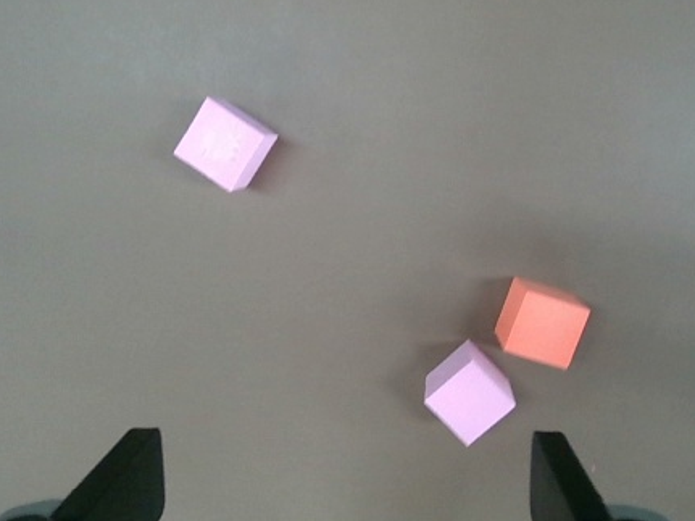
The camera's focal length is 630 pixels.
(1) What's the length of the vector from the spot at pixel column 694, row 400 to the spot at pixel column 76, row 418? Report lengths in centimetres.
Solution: 64.9
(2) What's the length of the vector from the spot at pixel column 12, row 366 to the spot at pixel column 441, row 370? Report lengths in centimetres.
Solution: 45.6
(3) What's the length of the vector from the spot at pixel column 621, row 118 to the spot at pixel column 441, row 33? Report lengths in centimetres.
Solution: 19.2
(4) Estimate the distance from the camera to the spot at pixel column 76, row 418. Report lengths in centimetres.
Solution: 69.5
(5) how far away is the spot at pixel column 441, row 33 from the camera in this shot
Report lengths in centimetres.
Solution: 58.1
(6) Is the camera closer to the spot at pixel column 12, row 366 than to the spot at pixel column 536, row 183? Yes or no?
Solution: No
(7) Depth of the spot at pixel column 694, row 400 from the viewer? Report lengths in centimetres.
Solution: 62.3
